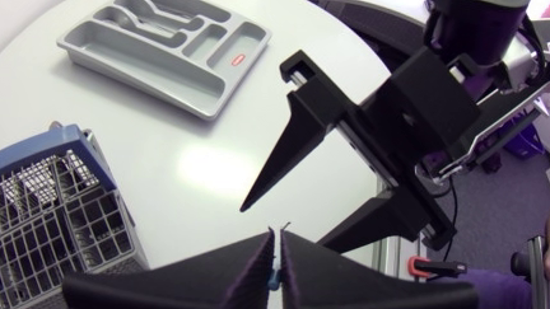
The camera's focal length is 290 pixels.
which one closer to camera, pixel (479, 205) or pixel (112, 113)?
Pixel (112, 113)
Roughly how far is pixel (112, 113) from pixel (478, 69) in the actual scene?
Approx. 47.6 centimeters
Does pixel (399, 0) appear closer to the camera than pixel (124, 50) in this picture? (yes/no)
No
